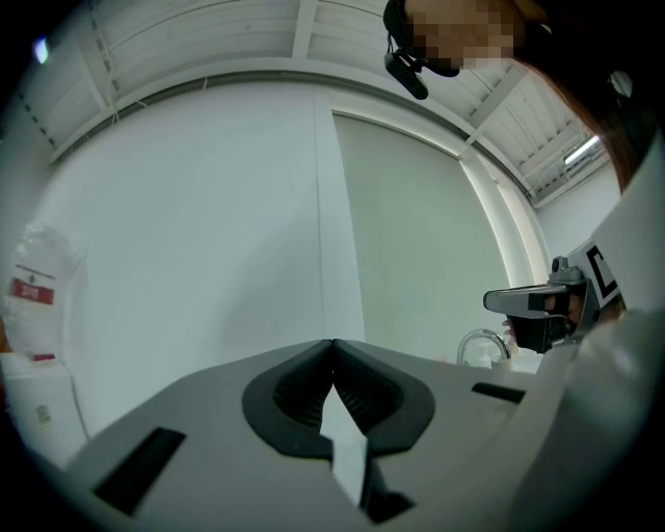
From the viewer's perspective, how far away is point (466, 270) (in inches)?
29.93

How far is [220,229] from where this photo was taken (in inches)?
14.47

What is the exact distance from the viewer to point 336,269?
0.402 metres

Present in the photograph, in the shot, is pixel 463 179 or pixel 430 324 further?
pixel 463 179

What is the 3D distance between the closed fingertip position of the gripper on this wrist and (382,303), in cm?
51.3

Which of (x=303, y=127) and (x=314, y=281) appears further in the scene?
(x=303, y=127)

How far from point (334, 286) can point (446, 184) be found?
52.15 inches

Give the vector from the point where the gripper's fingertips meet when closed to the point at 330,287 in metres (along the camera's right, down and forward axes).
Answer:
(-0.013, 0.002, 0.275)

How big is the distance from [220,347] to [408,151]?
161.6 cm

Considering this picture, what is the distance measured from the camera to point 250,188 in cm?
42.4

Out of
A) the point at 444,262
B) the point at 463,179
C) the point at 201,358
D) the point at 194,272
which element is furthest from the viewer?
the point at 463,179

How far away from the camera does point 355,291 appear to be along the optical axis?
15.59 inches

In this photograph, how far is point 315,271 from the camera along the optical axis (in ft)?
1.274

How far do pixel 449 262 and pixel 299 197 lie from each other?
81.2 centimetres

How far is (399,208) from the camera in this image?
2.526 ft

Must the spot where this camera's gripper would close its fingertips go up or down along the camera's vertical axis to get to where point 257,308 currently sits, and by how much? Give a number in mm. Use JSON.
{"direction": "down", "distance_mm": 46}

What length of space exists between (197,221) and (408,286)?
2.589 feet

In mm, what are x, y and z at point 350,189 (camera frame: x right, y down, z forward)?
(89, -376, 733)

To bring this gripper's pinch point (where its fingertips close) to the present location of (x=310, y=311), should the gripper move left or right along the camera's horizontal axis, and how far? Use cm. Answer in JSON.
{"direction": "left", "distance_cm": 6.1}

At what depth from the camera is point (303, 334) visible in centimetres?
33.7

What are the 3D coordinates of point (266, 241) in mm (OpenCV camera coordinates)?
(-171, -60, 385)

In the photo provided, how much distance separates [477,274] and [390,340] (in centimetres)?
77.7

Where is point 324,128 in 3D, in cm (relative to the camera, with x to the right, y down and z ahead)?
(-3.9, -65.3, 60.8)

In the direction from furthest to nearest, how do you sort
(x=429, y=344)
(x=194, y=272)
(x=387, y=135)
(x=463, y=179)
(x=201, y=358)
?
(x=463, y=179)
(x=387, y=135)
(x=429, y=344)
(x=194, y=272)
(x=201, y=358)

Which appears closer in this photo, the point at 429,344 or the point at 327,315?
the point at 327,315

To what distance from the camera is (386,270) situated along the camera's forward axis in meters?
0.629

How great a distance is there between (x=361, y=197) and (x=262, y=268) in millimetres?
587
